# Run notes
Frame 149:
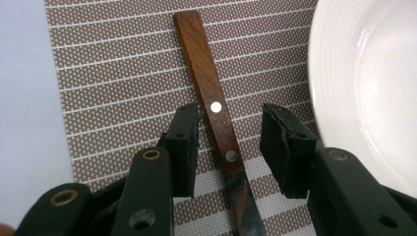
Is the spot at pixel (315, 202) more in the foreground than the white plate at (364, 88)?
Yes
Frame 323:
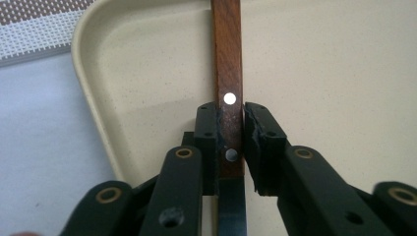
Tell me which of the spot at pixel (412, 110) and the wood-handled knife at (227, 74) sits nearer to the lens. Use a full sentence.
Measured from the camera, the closer of the spot at pixel (412, 110) and the wood-handled knife at (227, 74) is the wood-handled knife at (227, 74).
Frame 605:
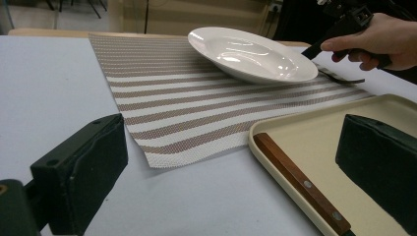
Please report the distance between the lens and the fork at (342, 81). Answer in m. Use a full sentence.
In camera coordinates, the fork at (342, 81) has a depth of 0.41 metres.
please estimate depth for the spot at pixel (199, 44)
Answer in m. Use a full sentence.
Seen from the camera, the spot at pixel (199, 44) lies at a depth of 0.33 metres.
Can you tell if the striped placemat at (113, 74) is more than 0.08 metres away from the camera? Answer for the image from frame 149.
Yes
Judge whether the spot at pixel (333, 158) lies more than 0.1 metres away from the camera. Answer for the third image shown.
Yes
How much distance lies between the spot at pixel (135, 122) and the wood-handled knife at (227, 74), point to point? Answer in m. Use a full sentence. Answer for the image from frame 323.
In the real scene, the spot at pixel (135, 122) and the wood-handled knife at (227, 74) are separated by 0.05 metres, point to point.
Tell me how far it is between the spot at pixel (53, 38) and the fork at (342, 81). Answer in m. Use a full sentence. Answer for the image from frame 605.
Taking depth into account, the spot at pixel (53, 38) and the fork at (342, 81) are 0.50 metres apart.
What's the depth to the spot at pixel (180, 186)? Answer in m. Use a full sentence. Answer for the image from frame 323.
In camera coordinates, the spot at pixel (180, 186) has a depth of 0.06 metres.
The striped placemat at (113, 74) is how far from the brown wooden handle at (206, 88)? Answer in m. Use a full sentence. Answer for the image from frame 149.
Measured in 3D, the distance from the brown wooden handle at (206, 88) to the striped placemat at (113, 74) is 0.05 metres.
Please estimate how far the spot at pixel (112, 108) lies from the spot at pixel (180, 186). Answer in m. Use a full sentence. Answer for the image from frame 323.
The spot at pixel (112, 108) and the spot at pixel (180, 186) sit about 0.06 metres from each other.
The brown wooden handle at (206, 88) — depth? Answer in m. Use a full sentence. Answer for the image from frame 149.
The z-distance from the camera to the brown wooden handle at (206, 88) is 0.12 metres.
